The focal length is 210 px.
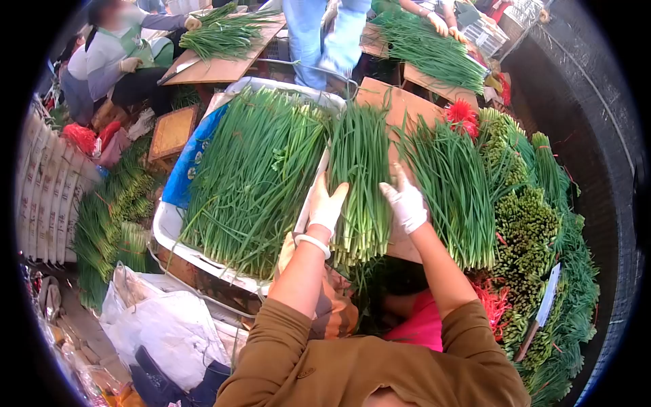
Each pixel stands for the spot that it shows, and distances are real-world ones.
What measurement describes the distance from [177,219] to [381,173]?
2.105 feet

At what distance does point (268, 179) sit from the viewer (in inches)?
24.27

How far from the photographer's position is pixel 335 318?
406mm

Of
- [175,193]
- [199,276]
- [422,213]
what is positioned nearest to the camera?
[422,213]

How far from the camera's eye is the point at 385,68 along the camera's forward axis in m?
1.12

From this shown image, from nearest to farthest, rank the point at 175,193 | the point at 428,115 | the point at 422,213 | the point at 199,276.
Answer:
the point at 422,213 → the point at 175,193 → the point at 428,115 → the point at 199,276

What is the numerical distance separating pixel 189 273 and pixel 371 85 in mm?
1047

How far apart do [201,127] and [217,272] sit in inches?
18.17

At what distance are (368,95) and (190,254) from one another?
72.9cm

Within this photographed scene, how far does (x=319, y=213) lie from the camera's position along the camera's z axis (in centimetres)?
40.7

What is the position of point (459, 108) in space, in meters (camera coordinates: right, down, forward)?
(0.452, -0.341, 0.586)

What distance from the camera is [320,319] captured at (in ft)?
1.23

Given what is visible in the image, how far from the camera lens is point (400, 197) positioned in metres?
0.40

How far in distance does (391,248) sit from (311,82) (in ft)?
2.75

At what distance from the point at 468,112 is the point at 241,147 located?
0.80 metres

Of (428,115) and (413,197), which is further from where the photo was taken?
(428,115)

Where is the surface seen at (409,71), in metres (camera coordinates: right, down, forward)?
(0.320, -0.554, 0.695)

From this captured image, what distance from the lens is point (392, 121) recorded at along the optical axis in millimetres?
586

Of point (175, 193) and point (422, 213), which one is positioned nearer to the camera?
point (422, 213)

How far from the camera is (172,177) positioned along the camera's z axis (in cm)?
49.3

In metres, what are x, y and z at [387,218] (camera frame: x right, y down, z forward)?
(0.123, 0.032, 0.460)

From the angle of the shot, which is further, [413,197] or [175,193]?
[175,193]

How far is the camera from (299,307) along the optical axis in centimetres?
31.7
